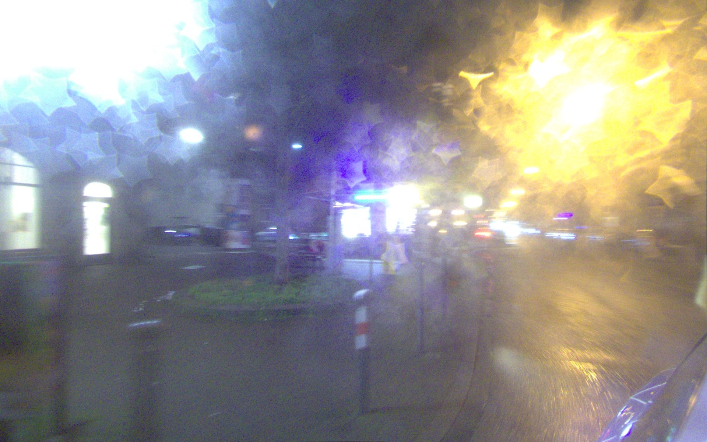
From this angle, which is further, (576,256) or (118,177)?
(576,256)

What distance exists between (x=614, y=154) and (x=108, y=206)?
1909 inches

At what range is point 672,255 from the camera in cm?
1858

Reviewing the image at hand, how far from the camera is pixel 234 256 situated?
15.4 metres

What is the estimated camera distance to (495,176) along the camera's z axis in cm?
7146

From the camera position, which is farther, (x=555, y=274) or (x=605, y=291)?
(x=555, y=274)

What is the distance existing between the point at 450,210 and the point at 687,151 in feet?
56.1

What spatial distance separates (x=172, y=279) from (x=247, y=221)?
33.3 feet

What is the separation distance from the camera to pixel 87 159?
38.3ft

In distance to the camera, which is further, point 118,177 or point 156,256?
point 156,256

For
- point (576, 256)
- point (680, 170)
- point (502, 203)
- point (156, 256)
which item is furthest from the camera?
point (502, 203)

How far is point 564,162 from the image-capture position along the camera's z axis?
7198 centimetres

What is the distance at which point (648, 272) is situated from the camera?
11.7 m

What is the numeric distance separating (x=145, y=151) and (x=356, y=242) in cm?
873

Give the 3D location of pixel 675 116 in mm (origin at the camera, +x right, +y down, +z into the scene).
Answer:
(25079, -7418, 28051)

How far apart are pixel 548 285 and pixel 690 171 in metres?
25.3

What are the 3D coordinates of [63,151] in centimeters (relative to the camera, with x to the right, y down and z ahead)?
(-868, -192, 1112)

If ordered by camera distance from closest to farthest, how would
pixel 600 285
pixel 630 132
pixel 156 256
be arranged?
pixel 600 285
pixel 156 256
pixel 630 132

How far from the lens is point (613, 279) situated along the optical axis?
9.94 metres

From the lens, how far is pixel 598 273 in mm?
11222

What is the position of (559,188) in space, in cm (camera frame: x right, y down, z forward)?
(4423, -575, 7688)

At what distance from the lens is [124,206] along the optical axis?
42.3 ft

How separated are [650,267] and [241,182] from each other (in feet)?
58.7
